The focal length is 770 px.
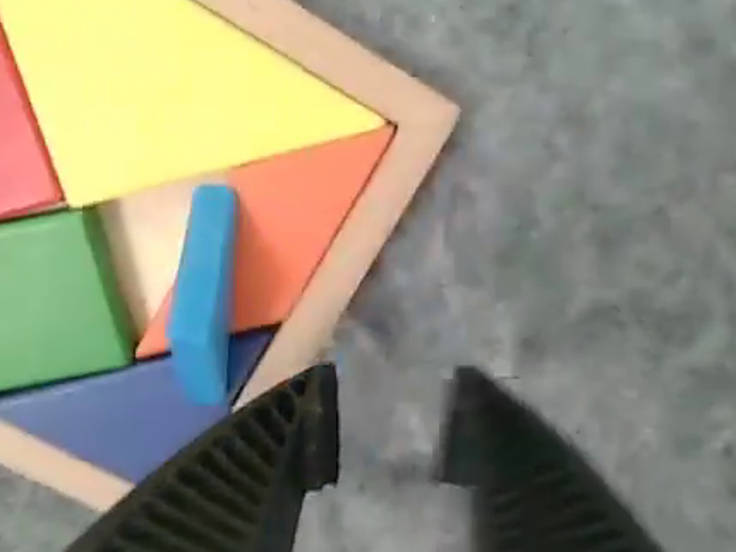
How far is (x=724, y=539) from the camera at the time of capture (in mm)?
198

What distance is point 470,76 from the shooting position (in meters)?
0.17

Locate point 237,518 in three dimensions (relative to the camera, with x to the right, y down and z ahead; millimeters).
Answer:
(-16, 29, 95)

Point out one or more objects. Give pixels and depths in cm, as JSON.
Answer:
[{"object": "green square", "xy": [28, 304], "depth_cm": 16.9}]

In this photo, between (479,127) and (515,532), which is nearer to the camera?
(515,532)

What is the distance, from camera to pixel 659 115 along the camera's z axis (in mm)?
169

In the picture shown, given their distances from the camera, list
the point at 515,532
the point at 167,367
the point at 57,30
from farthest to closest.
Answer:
the point at 167,367 > the point at 57,30 > the point at 515,532

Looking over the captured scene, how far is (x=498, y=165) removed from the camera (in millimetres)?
172

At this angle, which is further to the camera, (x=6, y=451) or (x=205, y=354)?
(x=6, y=451)

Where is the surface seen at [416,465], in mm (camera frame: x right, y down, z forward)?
(12, 47, 192)

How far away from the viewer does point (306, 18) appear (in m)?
0.15

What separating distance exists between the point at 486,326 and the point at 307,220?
0.05m

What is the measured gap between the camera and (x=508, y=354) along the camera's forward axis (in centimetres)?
18.4

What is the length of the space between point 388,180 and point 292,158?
0.068 feet

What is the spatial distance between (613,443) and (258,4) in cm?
13.1

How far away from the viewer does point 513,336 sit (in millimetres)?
183

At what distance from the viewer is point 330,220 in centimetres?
16.6
